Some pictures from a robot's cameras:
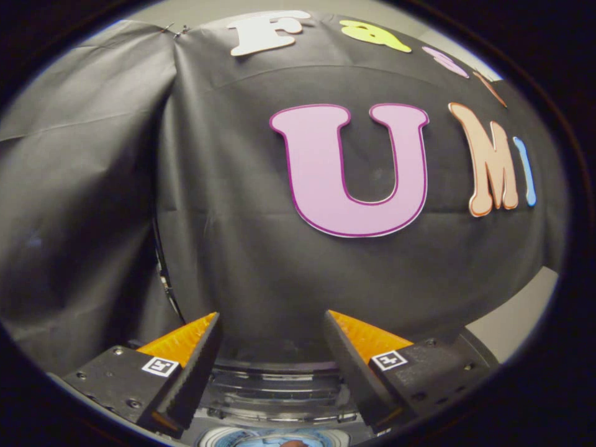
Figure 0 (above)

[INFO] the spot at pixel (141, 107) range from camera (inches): 10
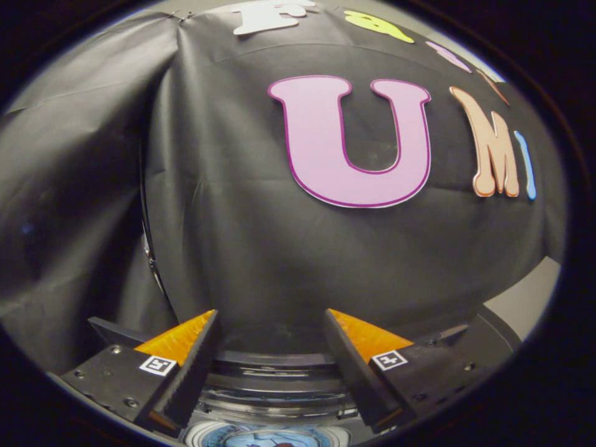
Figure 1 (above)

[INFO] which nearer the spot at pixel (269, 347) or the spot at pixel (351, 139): spot at pixel (351, 139)
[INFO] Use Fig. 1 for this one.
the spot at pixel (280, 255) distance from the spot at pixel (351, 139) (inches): 11
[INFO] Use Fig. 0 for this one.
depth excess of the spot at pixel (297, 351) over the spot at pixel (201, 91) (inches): 3
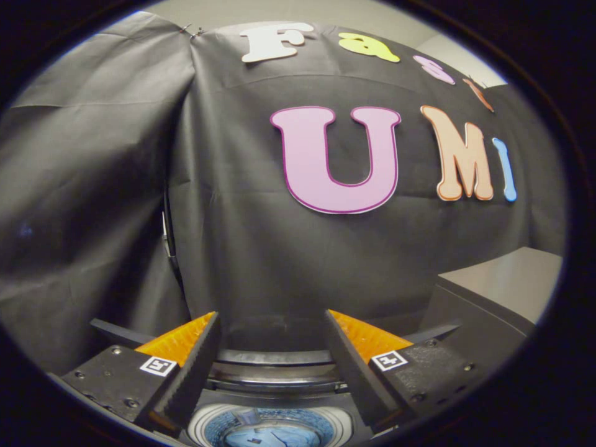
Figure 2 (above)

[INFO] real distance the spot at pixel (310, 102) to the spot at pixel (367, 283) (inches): 21
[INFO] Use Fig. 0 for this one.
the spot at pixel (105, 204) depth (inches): 8
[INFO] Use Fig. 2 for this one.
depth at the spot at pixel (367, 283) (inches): 18
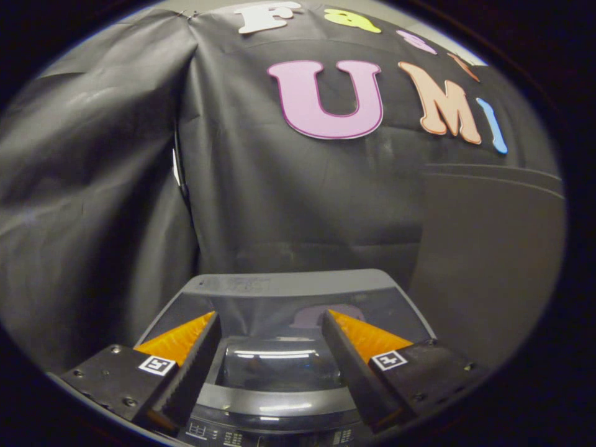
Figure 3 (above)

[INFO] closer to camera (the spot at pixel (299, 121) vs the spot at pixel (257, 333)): spot at pixel (257, 333)
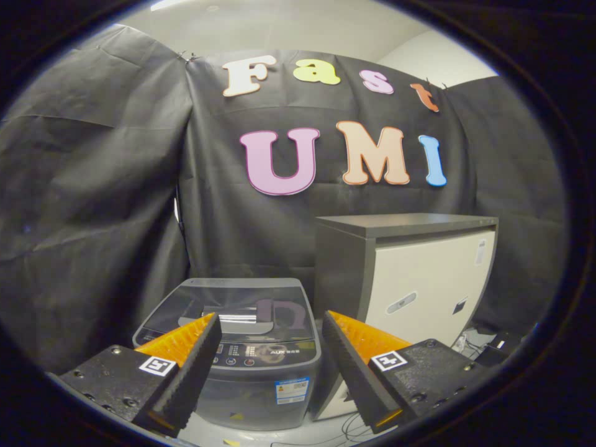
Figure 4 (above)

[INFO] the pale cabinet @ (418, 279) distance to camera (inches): 10
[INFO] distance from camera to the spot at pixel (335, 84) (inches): 29
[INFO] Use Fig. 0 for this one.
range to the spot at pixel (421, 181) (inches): 13
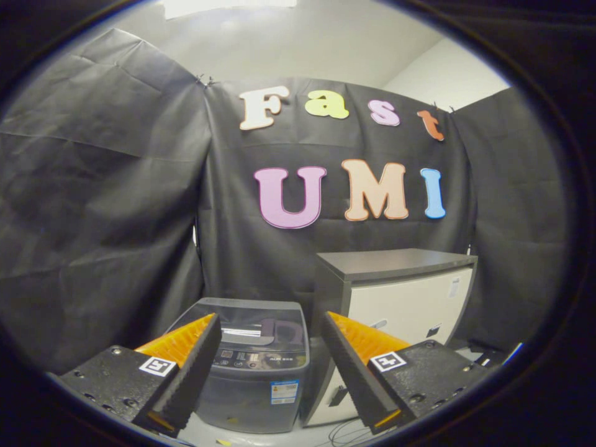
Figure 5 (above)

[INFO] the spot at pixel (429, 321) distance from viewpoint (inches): 13
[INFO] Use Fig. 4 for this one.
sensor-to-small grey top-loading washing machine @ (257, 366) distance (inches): 9
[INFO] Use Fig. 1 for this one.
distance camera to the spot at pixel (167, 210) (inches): 11
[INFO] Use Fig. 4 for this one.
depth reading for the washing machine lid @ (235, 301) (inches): 17
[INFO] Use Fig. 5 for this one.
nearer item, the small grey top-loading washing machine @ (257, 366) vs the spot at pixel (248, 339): small grey top-loading washing machine @ (257, 366)
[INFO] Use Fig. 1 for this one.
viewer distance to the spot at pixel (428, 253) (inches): 13
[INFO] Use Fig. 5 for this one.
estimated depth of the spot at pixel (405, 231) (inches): 33
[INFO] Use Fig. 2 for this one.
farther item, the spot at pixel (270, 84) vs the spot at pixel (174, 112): spot at pixel (270, 84)
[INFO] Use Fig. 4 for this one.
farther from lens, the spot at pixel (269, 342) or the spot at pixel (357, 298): spot at pixel (269, 342)
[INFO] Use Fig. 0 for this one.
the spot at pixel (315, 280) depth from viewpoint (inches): 15
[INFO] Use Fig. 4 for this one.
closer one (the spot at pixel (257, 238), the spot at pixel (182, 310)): spot at pixel (182, 310)
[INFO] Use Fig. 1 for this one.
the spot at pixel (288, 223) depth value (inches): 14
